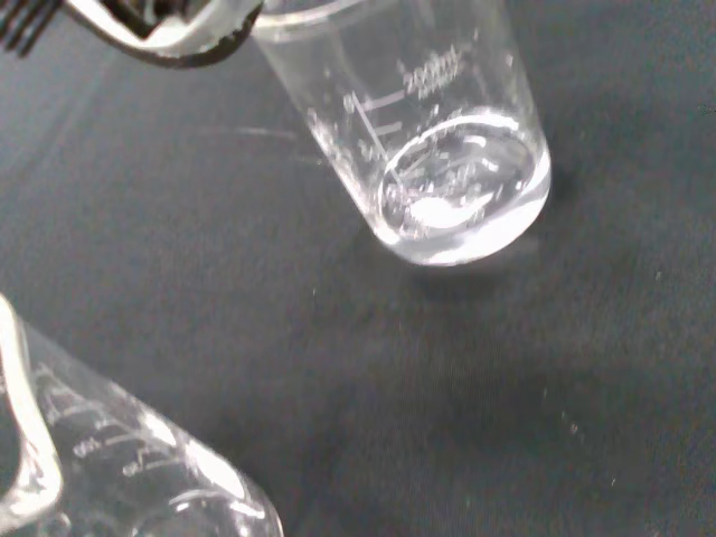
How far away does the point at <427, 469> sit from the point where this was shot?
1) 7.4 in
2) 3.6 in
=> 1
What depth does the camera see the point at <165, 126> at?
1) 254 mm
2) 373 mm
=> 2
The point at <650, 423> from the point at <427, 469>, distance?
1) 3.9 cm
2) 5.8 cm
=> 2
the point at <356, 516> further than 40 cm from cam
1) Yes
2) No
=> 2
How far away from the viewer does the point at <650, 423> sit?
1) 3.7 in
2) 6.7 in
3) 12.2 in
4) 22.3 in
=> 2
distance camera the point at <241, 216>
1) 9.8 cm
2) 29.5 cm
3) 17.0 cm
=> 2
